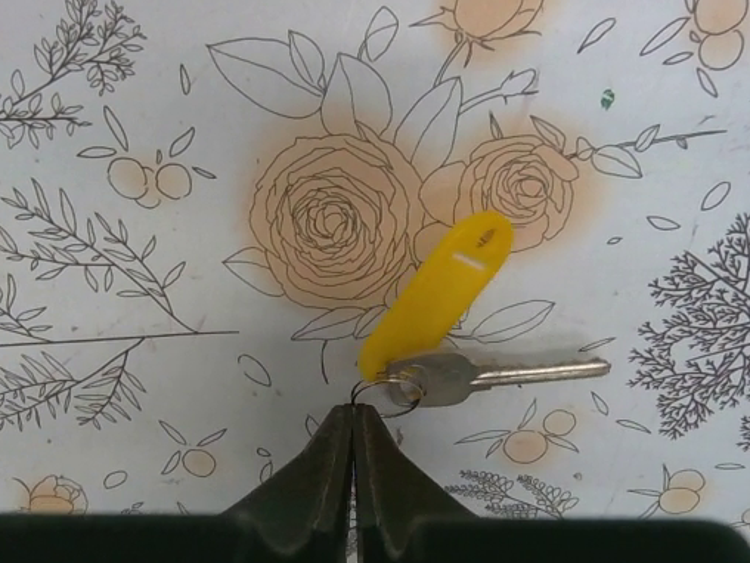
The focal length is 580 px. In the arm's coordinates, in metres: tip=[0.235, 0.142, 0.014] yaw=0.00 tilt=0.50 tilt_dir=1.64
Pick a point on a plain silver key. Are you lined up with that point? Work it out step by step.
Plain silver key: pixel (440, 377)
Spot straight below the gripper: (353, 410)
Error right in the picture: about 0.022 m
Error up in the picture: about 0.012 m
Picture right, in the arm's axes = (cos(yaw), sin(yaw)) = (cos(0.00), sin(0.00)) = (1.000, 0.000)
Picture up, in the arm's axes = (-sin(yaw), cos(yaw)) = (0.000, 1.000)
Move = error right * picture right + error up * picture up = 0.022 * (1.000, 0.000) + 0.012 * (0.000, 1.000) = (0.022, 0.012) m
New position = tip + move = (0.235, 0.142) + (0.022, 0.012) = (0.257, 0.154) m
Distance to move = sqrt(0.022^2 + 0.012^2) = 0.025 m
Lined up (within 0.02 m)? 0.025 >= 0.02, so no
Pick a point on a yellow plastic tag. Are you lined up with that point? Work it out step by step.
Yellow plastic tag: pixel (470, 254)
Spot straight below the gripper: (353, 410)
Error right in the picture: about 0.027 m
Error up in the picture: about 0.043 m
Picture right, in the arm's axes = (cos(yaw), sin(yaw)) = (cos(0.00), sin(0.00)) = (1.000, 0.000)
Picture up, in the arm's axes = (-sin(yaw), cos(yaw)) = (0.000, 1.000)
Move = error right * picture right + error up * picture up = 0.027 * (1.000, 0.000) + 0.043 * (0.000, 1.000) = (0.027, 0.043) m
New position = tip + move = (0.235, 0.142) + (0.027, 0.043) = (0.262, 0.185) m
Distance to move = sqrt(0.027^2 + 0.043^2) = 0.051 m
Lined up (within 0.02 m)? 0.051 >= 0.02, so no
